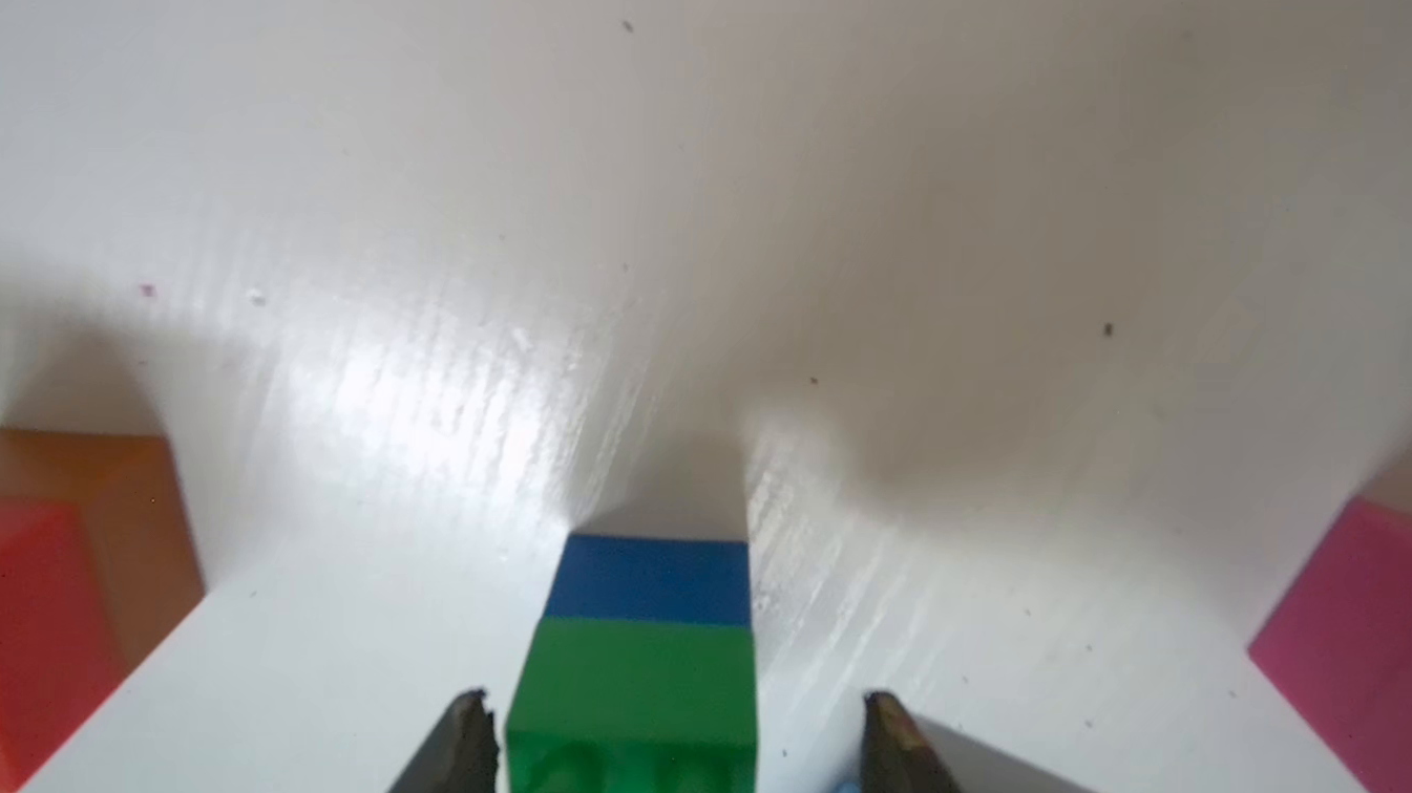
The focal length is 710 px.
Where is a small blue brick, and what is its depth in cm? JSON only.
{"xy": [620, 579], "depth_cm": 11.0}
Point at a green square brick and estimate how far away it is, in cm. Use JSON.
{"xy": [634, 706], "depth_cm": 8.8}
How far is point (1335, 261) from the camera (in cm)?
10.3
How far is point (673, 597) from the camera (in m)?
0.106
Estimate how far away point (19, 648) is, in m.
0.096
